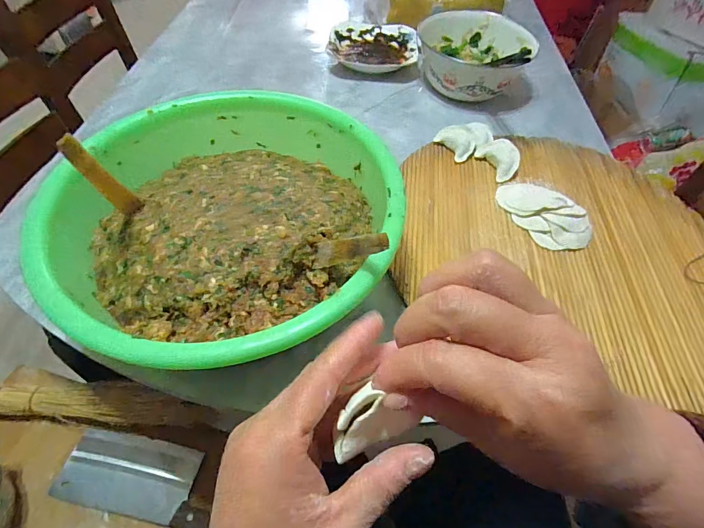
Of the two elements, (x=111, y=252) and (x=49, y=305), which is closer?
(x=49, y=305)

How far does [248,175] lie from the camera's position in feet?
1.33

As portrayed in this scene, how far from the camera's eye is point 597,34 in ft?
5.33

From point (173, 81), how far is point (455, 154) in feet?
1.74

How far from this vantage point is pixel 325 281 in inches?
13.77

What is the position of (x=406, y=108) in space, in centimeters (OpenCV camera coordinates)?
(9.4, -27.1, 65.2)

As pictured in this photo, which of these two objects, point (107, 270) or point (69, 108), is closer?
point (107, 270)

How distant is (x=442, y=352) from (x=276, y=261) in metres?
0.22

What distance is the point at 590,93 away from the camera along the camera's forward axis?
1566 millimetres

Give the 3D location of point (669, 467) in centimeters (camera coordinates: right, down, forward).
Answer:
(13.7, 8.8, 16.2)

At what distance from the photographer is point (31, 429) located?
55.4cm

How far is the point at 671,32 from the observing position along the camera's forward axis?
47.56 inches

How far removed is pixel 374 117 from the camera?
24.89 inches

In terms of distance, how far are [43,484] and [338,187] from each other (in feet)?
1.90

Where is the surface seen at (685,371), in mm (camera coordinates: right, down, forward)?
(337, 109, 379)

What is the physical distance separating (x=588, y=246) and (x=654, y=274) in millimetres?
78

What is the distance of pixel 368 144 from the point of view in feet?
1.33

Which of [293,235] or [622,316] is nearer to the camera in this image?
[293,235]

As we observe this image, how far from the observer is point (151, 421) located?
54.0 cm

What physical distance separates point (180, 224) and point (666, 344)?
515 mm

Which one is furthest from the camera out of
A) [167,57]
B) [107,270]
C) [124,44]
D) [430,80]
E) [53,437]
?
[124,44]

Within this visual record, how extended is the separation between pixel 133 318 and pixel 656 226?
2.052 feet

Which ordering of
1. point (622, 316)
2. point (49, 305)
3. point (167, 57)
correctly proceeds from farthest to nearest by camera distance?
point (167, 57), point (622, 316), point (49, 305)
